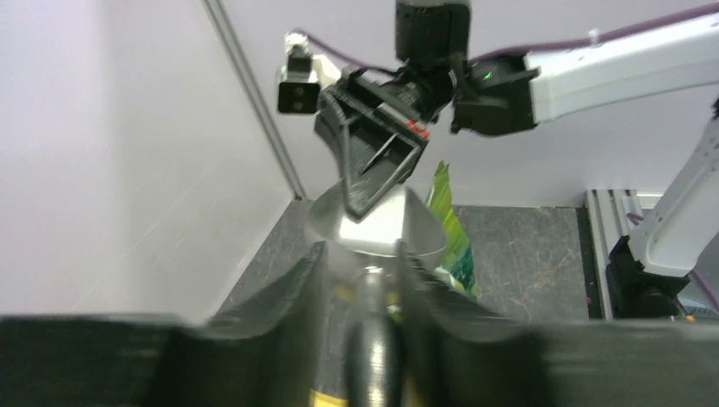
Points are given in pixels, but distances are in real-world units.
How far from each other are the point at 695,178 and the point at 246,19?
0.802m

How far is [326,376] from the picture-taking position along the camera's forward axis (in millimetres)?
617

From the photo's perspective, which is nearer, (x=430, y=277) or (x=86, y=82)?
(x=430, y=277)

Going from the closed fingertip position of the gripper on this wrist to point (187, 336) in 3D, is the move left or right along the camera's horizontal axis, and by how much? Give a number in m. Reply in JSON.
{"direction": "left", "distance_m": 0.018}

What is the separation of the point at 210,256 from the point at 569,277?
70.9 cm

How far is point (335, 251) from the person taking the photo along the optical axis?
0.257 metres

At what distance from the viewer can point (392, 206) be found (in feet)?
0.925

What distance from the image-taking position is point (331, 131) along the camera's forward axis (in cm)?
32.8

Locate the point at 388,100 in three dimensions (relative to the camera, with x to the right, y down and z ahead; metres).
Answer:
(0.020, -0.088, 0.310)

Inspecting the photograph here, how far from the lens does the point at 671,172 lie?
71.0 cm

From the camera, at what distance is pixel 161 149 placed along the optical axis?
0.676 metres

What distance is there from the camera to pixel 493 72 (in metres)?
0.351

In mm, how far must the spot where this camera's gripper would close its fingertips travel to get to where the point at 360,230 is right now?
116

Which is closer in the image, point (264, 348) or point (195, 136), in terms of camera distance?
point (264, 348)

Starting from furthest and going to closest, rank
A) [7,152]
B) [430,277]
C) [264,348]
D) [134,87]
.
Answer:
[134,87], [7,152], [430,277], [264,348]

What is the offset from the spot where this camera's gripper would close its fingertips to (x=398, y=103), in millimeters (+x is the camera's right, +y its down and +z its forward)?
(30, -104, 160)

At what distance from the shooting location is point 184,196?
724mm

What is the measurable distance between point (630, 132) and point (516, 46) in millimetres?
276

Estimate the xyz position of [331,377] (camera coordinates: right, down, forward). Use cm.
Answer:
(-5.8, 29.2, 61.3)

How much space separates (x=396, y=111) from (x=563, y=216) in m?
0.598

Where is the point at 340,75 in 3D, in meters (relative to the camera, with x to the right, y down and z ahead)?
(-0.023, -0.119, 0.338)

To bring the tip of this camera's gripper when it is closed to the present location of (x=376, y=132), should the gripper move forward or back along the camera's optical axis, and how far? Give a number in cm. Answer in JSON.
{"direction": "forward", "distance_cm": 16.4}

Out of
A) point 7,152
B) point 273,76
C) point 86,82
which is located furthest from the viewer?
point 273,76

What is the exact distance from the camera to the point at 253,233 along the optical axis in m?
0.908

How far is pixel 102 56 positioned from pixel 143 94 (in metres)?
0.081

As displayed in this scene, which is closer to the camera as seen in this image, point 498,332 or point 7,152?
point 498,332

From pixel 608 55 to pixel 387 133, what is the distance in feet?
0.675
